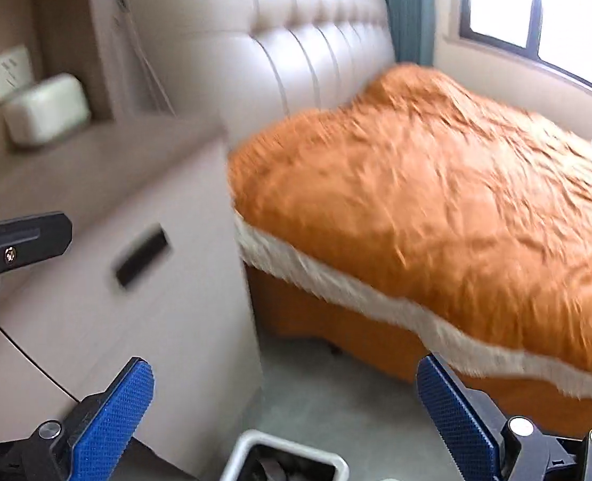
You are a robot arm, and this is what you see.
(1) Tell me the distance between the surface at (389, 199) and the surface at (130, 248).
Options: 548 millimetres | 1224 millimetres | 1829 millimetres | 819 millimetres
Solution: 548 millimetres
(2) Compute the depth difference, the surface at (269, 134) minus the surface at (130, 248).
Options: 697 millimetres | 482 millimetres
Solution: 482 millimetres
(3) depth of the surface at (317, 37) relative to the surface at (347, 318), how much more
Options: 952 millimetres | 219 millimetres | 105 millimetres | 457 millimetres
Solution: 219 millimetres
(4) Of the surface at (533, 178) and the surface at (368, 91), which is a longer way from the camera?
Options: the surface at (533, 178) | the surface at (368, 91)
Solution: the surface at (368, 91)
